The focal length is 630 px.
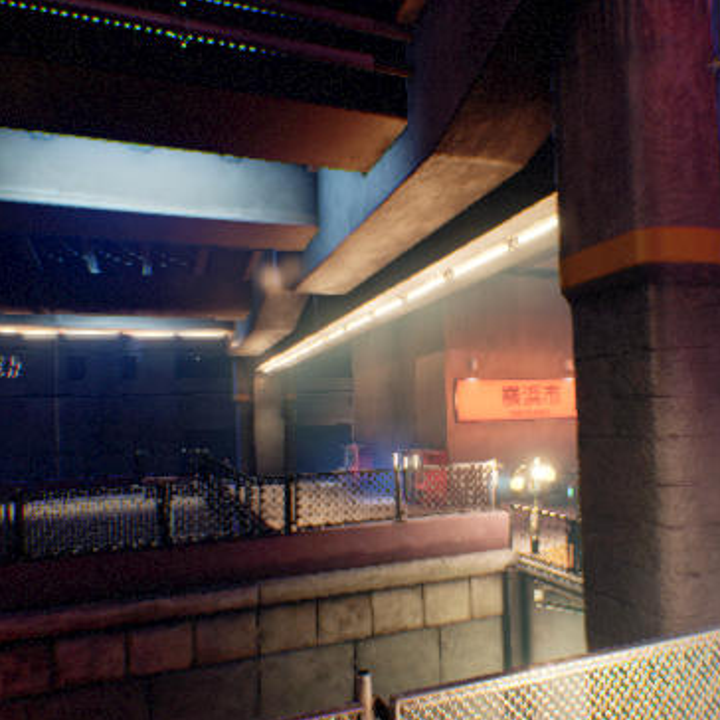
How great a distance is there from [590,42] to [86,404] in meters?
43.9

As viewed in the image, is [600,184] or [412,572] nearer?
[600,184]

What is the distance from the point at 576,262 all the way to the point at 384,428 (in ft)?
79.0

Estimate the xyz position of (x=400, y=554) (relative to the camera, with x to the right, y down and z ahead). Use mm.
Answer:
(958, 4426, 14059)

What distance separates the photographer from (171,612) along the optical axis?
12255 mm

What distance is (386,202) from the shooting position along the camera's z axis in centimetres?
1048

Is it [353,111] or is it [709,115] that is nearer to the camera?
[709,115]

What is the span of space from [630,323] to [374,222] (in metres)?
6.52

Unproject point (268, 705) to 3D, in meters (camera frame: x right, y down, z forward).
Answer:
(-1.83, 7.04, 12.76)

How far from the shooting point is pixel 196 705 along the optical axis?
12382mm

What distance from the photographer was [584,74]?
6301 mm

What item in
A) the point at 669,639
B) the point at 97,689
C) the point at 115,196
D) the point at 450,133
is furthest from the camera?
the point at 115,196

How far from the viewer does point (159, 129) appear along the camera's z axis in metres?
9.86

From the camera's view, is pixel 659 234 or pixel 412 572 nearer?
pixel 659 234

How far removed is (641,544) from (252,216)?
11.0 metres

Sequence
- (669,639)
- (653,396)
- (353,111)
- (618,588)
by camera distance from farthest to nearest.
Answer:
(353,111) > (618,588) > (653,396) > (669,639)

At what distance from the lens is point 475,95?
7.66 meters

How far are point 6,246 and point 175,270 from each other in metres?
5.25

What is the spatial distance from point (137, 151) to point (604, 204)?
10570mm

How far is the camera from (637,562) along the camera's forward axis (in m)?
5.58

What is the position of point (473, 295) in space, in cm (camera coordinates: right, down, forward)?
(447, -243, 2423)

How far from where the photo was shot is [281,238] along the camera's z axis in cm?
1542

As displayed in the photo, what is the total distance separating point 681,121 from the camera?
5.60 metres
